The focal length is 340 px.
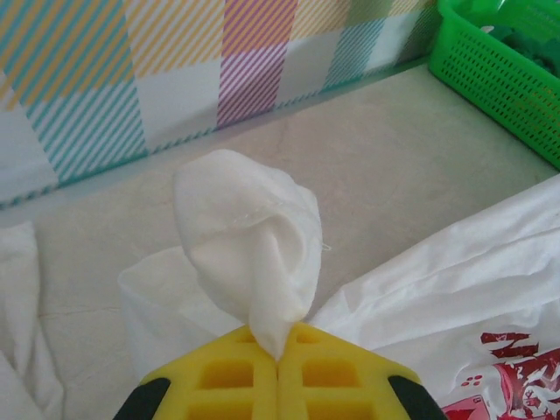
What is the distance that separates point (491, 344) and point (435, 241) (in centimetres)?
9.9

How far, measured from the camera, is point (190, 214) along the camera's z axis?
0.087m

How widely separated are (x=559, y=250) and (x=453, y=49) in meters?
0.317

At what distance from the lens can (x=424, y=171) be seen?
1.375ft

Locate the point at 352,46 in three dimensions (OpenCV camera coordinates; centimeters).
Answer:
(10.4, -22.1, 45.9)

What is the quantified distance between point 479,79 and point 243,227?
53.4 centimetres

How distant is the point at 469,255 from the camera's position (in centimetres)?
31.1

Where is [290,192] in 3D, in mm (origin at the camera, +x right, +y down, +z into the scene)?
(4, -5, 95)

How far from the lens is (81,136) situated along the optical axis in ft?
0.993

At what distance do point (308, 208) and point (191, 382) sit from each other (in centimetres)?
5.4

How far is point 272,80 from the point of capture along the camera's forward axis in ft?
1.342

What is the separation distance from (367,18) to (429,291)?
0.345 meters

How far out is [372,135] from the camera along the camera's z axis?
17.20 inches

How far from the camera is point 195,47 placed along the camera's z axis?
1.013ft

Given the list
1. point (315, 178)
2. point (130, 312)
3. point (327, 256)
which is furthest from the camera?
point (315, 178)

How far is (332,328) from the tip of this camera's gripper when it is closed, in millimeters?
175

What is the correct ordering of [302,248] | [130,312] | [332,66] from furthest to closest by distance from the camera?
[332,66]
[130,312]
[302,248]

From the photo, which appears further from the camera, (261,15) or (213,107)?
(213,107)

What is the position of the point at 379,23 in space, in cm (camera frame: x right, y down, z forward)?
(14.0, -25.3, 45.8)

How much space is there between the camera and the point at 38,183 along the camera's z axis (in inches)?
12.11

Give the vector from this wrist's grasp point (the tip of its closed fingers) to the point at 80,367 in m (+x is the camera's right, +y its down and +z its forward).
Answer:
(-0.135, 0.072, 0.141)

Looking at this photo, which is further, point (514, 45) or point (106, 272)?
point (514, 45)

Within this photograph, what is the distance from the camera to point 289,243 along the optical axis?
8.5cm

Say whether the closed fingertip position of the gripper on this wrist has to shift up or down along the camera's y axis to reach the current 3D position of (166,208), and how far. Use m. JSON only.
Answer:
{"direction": "up", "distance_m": 0.037}

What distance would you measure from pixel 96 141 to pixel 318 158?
22.9cm

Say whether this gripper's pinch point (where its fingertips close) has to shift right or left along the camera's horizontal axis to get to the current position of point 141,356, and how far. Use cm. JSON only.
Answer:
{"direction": "left", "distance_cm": 9.5}

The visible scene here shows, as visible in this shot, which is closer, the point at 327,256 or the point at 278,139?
the point at 327,256
